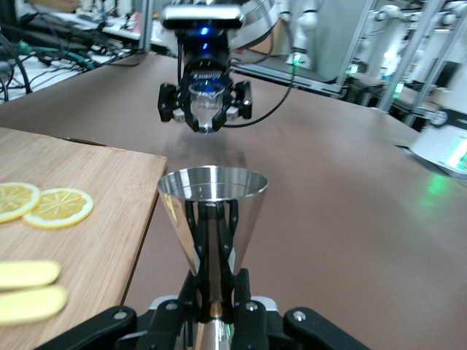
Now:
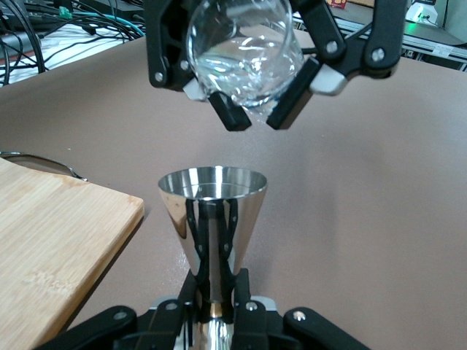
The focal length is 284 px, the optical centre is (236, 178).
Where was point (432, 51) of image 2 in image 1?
[310, 86]
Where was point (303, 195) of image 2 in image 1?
[252, 159]
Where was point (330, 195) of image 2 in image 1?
[267, 159]
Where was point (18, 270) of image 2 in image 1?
[118, 184]
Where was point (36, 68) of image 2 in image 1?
[23, 89]
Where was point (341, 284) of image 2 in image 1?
[284, 192]
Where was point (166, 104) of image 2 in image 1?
[143, 114]
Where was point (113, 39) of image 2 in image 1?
[69, 70]
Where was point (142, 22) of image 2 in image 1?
[88, 57]
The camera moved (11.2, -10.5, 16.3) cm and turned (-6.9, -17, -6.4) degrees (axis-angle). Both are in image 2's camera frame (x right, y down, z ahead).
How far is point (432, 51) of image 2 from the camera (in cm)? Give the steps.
Same point in image 1: (310, 86)
Lens distortion: small
With the camera's turn undone = (310, 86) rotated by (6.9, 17, 6.4) degrees = (432, 45)
Disparity in y = 45 - 51 = -6 px, too small to triangulate
Estimated depth ~ 151.8 cm
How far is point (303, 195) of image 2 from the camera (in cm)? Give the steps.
Same point in image 1: (252, 159)
Lens distortion: small
With the camera's turn undone = (252, 159) rotated by (6.9, 17, 6.4) degrees = (346, 129)
Disparity in y = 129 - 195 = -66 px
Pixels from centre = 129 - 178 = -49 px
Depth = (focal length * move down - pixels from centre * move ahead) / disparity = (284 * (-10.5) - (-49) * 16.3) / (-66) = (-2982 - (-798.7)) / (-66) = -2183.3 / (-66) = 33.1 cm
